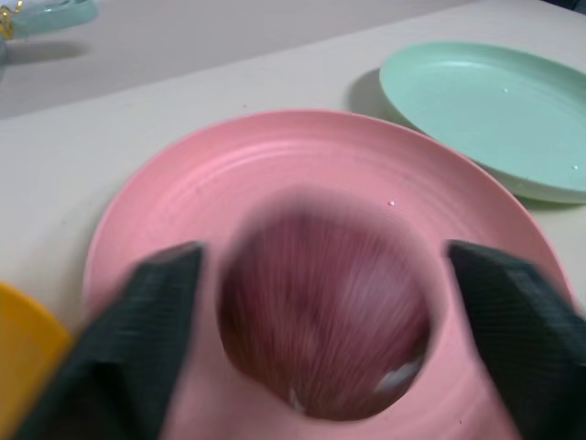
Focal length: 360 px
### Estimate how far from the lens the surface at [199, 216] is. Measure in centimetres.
About 17.9 centimetres

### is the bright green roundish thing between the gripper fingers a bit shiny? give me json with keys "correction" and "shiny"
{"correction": "the roundish thing between the fingers is dark purple-red, not bright green", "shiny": true}

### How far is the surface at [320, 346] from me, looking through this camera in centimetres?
About 8.0 centimetres

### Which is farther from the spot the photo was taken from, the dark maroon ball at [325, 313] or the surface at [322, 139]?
The surface at [322, 139]

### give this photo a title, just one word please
pickup

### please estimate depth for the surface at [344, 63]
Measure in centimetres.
About 31.5 centimetres

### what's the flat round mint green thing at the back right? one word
plate

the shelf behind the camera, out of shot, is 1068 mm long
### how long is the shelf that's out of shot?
1068 mm long

